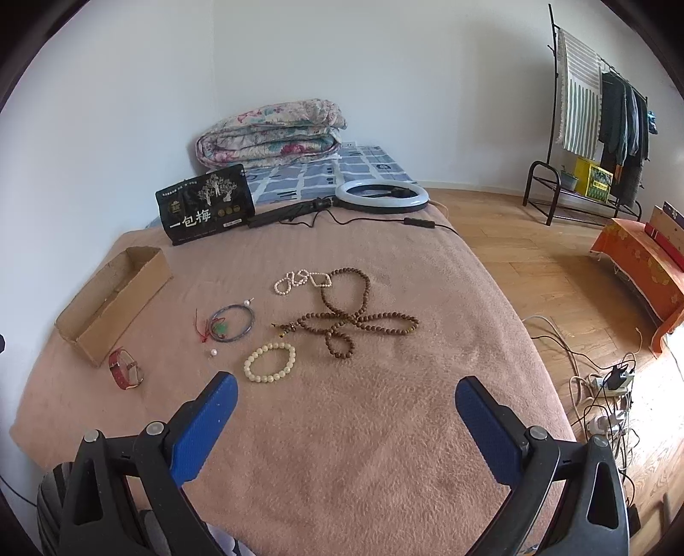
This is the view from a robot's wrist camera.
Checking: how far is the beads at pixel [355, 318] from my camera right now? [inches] 13.3 inches
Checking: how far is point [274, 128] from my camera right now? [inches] 40.6 inches
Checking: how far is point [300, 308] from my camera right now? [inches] 14.5 inches
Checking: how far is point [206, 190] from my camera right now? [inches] 20.7 inches
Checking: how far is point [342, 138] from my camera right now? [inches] 58.4 inches
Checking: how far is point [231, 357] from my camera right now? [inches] 12.0 inches
